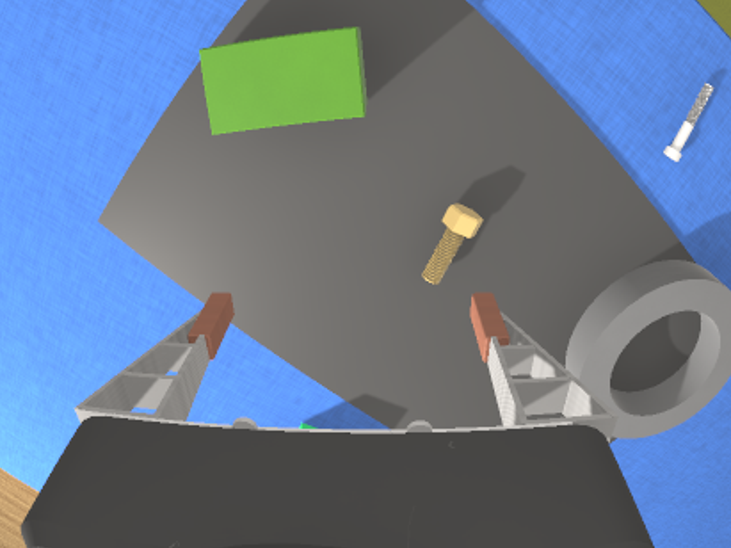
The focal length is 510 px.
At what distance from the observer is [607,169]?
0.231 metres

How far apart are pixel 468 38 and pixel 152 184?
0.167 metres

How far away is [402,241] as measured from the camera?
0.250m

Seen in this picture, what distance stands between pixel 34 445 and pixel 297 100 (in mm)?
353

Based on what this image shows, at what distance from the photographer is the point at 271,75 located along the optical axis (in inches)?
6.83

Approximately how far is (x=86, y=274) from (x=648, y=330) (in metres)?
0.332

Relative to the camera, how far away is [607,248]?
250 millimetres

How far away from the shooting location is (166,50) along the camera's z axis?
0.691 feet

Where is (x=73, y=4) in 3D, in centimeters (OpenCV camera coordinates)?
(-14.5, -12.9, 19.8)

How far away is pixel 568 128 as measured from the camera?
8.76 inches

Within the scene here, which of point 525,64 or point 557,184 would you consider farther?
point 557,184

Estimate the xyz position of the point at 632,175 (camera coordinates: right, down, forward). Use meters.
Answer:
(0.136, -0.050, 0.233)

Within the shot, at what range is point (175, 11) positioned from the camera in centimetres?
20.2

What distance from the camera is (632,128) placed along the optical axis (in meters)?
0.223

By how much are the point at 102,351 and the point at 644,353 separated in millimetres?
337
